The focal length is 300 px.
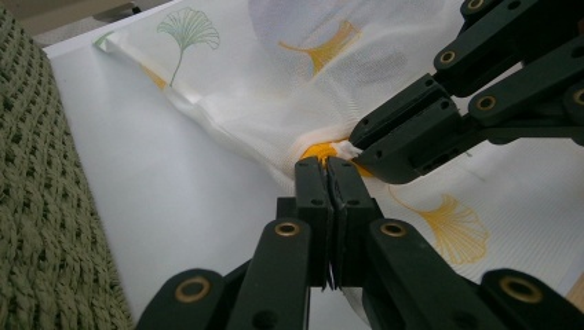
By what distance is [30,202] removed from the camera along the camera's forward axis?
13.1 cm

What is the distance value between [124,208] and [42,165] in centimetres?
5.0

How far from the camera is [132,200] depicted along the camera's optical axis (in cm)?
19.8

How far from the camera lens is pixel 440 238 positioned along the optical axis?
0.519 ft

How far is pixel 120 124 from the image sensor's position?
0.818 feet

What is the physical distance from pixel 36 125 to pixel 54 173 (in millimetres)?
46

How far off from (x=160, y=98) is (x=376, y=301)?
0.26 meters

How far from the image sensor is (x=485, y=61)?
0.10 m

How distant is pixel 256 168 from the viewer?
20.2 centimetres

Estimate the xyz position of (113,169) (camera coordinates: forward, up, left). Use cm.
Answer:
(21.7, -0.3, 13.1)

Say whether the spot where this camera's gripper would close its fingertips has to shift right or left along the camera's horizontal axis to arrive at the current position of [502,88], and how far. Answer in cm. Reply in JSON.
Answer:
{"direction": "right", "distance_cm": 5.1}

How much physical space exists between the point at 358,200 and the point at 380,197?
4.11 inches

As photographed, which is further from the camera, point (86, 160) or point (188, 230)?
point (86, 160)

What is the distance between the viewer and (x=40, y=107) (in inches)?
8.48

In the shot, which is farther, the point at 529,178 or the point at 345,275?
the point at 529,178

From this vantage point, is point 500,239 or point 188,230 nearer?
point 500,239

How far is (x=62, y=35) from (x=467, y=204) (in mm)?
1913

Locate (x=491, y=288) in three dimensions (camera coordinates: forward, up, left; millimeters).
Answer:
(55, -23, -37)

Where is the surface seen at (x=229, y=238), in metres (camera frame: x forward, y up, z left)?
(0.172, -0.042, 0.036)

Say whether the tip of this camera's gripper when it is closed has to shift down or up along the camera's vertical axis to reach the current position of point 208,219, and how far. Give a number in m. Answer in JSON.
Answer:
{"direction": "down", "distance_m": 0.026}

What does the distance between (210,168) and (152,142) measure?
6.0 cm

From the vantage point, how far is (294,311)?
1.92 inches

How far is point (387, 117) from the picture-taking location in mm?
92

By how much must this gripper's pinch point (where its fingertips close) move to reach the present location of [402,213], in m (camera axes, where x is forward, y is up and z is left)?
(0.056, -0.020, -0.053)

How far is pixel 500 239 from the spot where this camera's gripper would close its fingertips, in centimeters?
11.1

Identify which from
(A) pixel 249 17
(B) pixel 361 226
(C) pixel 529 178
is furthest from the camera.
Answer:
(A) pixel 249 17

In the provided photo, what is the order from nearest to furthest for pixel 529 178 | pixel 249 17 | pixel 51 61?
1. pixel 529 178
2. pixel 249 17
3. pixel 51 61
